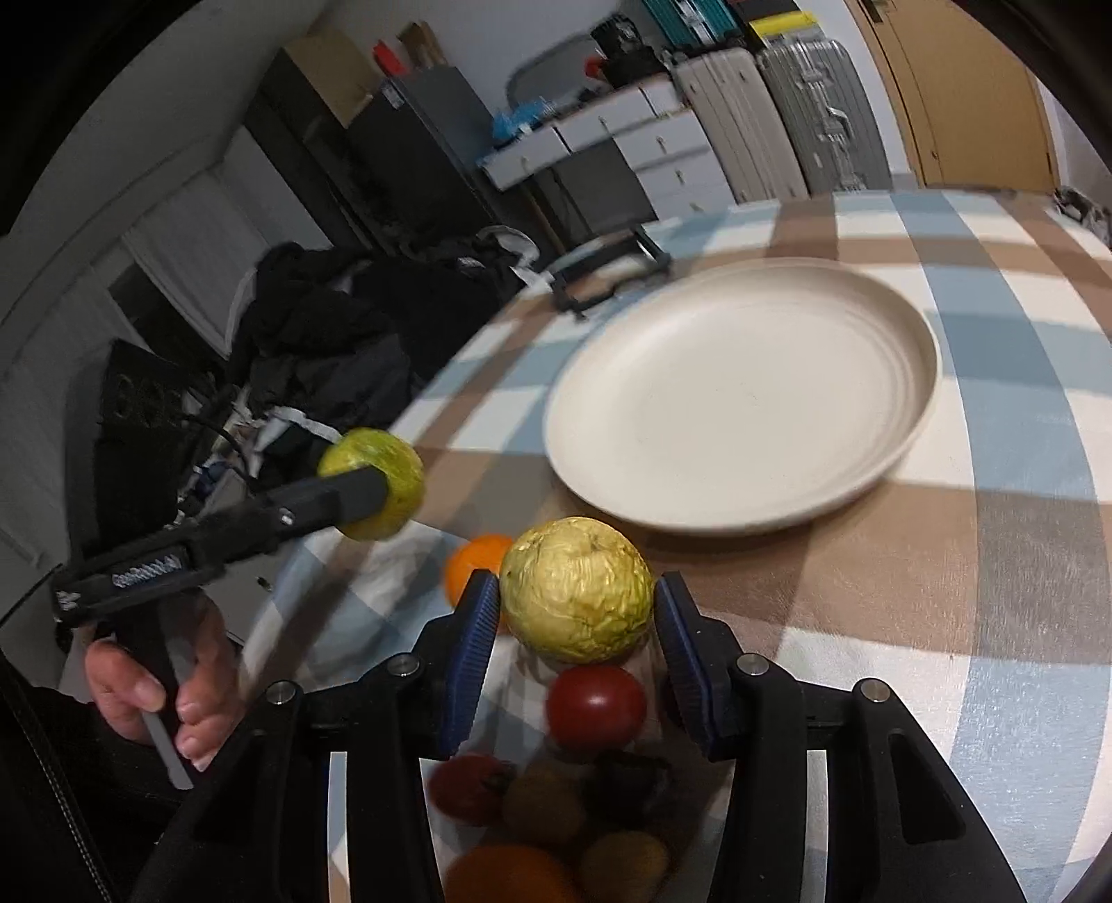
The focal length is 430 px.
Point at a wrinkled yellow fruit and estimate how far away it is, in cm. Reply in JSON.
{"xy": [577, 584], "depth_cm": 10.6}
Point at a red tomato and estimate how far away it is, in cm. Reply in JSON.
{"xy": [596, 706], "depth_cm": 11.0}
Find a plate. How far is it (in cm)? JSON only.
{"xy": [747, 399], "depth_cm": 19.3}
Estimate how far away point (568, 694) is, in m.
0.115
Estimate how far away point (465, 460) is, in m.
0.294
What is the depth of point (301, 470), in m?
0.699
